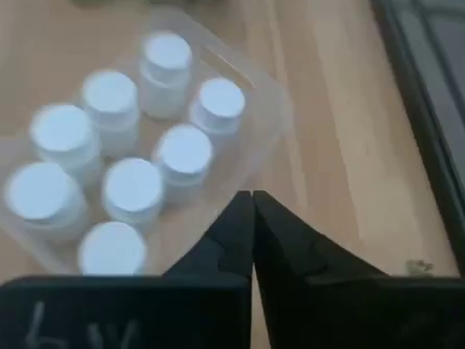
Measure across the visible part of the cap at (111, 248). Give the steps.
Real size ≈ 3.7 cm
Endpoints: (79, 248), (146, 248)
Size in the image = 146 − 79 = 67 px
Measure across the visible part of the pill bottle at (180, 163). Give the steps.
Real size ≈ 3.7 cm
Endpoints: (160, 169), (212, 154)
Size in the image = √((212 − 160)² + (169 − 154)²) = 54 px
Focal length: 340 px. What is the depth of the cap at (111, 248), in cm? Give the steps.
Distance from the camera = focal length × real size / size in the image = 340 × 3.7 / 67 = 18.8 cm
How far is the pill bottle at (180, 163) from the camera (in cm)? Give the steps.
Distance from the camera = focal length × real size / size in the image = 340 × 3.7 / 54 = 23.3 cm
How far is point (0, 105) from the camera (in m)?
0.288
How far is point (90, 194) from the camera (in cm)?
27.6
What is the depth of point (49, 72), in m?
0.311
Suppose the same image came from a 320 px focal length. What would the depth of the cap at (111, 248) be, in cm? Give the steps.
Distance from the camera = focal length × real size / size in the image = 320 × 3.7 / 67 = 17.7 cm
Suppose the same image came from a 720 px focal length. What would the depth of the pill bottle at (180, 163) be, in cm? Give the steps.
Distance from the camera = focal length × real size / size in the image = 720 × 3.7 / 54 = 49.3 cm
